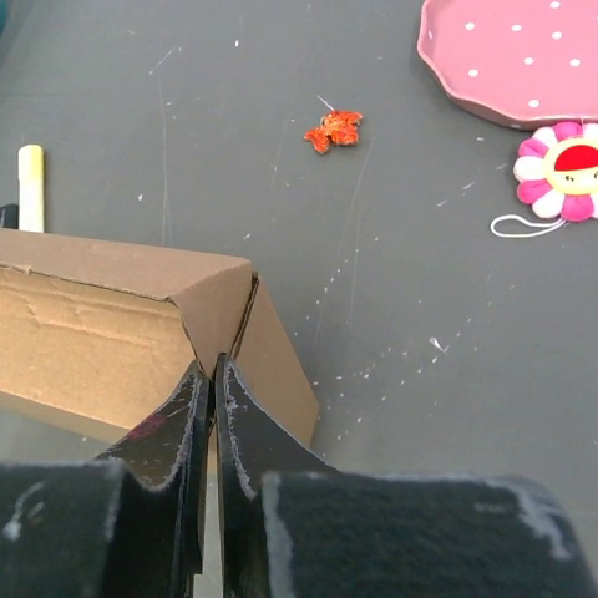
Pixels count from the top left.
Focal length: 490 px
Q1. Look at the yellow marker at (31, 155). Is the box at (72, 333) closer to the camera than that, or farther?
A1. closer

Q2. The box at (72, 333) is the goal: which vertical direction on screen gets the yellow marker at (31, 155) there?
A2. down

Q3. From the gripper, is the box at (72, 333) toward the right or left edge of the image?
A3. left

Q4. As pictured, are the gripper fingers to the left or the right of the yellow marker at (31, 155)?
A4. right

